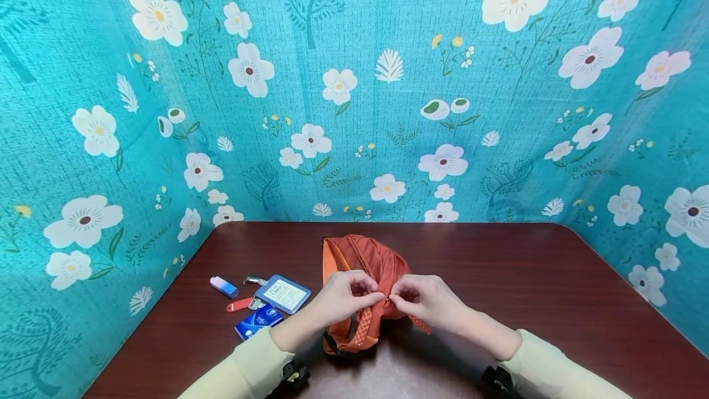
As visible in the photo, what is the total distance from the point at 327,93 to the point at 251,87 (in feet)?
0.515

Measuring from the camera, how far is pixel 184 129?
23.70 inches

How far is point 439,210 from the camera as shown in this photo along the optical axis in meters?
0.740

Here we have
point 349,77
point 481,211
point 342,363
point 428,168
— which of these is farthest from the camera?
point 481,211

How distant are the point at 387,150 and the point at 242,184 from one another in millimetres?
401

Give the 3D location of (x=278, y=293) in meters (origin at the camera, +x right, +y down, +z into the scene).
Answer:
(-0.152, 0.224, 0.565)

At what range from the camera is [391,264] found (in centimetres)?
47.5

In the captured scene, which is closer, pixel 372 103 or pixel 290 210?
pixel 372 103

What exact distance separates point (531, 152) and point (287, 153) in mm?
564

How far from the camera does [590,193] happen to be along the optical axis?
26.81 inches

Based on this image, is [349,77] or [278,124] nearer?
[349,77]

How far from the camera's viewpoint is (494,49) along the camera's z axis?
47.3cm

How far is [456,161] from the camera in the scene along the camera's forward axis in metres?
0.646

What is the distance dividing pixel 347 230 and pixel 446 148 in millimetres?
375

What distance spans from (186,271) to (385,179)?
1.831 ft

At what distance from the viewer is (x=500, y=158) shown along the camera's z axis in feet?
2.047

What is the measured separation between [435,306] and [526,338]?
0.389 feet

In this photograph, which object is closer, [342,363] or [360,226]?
[342,363]

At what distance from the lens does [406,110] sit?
0.565 metres

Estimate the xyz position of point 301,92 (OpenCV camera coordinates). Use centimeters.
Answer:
(-9.7, -24.3, 53.5)

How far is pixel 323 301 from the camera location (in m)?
0.390

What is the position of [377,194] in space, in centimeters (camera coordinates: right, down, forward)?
(7.6, -1.6, 70.9)

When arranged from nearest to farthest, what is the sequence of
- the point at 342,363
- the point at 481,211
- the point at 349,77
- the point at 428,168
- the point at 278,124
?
the point at 342,363
the point at 349,77
the point at 278,124
the point at 428,168
the point at 481,211
